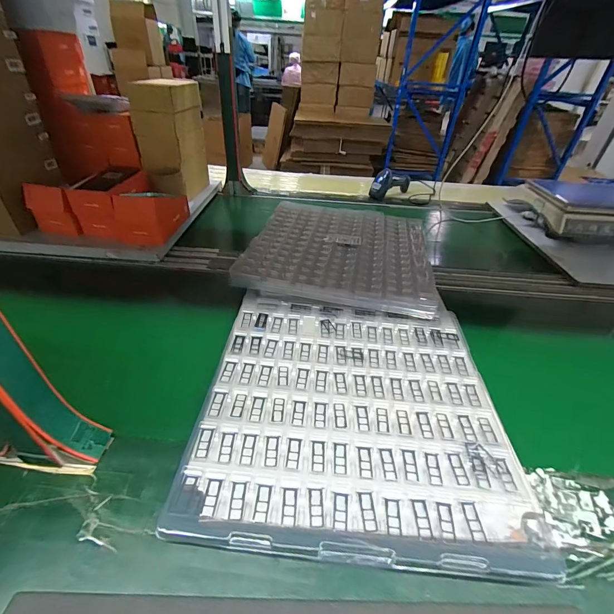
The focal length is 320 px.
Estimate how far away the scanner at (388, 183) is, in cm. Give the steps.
Opposite edges: (370, 185), (409, 185)
Real size ≈ 14.3 cm
Size in the image = 409 − 370 = 39 px
Distance from the camera = focal length × real size / size in the image = 320 × 14.3 / 39 = 117.3 cm
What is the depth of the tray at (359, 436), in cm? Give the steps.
Opposite edges: (157, 518), (565, 565)
Real size ≈ 58.2 cm
Size in the image = √((565 − 157)² + (565 − 518)²) = 411 px
Distance from the camera = focal length × real size / size in the image = 320 × 58.2 / 411 = 45.3 cm
